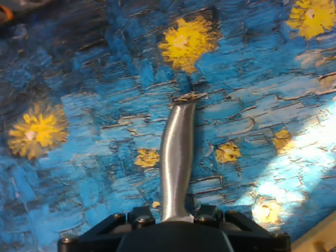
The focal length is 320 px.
How far into the scene is the handle @ (178,154), counting from the camera?
Answer:
Roughly 29.8 centimetres
In this picture, how far from the camera is the point at (128,195)?
Answer:
Roughly 32.2 centimetres
What's the range from the camera to the point at (72,128)?
Answer:
Roughly 32.1 centimetres
What distance is the point at (123,134) from the camera at?
Answer:
Roughly 31.8 centimetres
